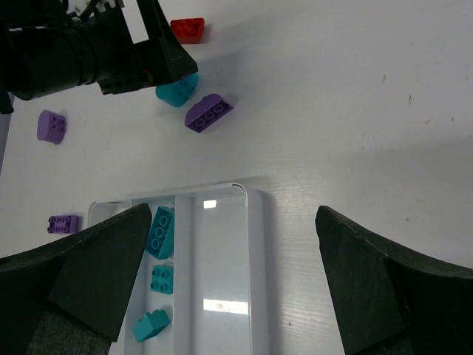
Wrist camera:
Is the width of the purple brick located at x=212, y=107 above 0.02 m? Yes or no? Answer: Yes
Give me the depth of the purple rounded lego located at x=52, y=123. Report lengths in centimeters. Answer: Approximately 56.2 cm.
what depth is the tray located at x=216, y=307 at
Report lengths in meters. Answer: That's 0.352 m.
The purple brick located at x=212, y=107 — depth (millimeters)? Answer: I'd say 384 mm.
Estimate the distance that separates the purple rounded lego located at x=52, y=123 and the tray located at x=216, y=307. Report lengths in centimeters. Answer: Roughly 47.7 cm.
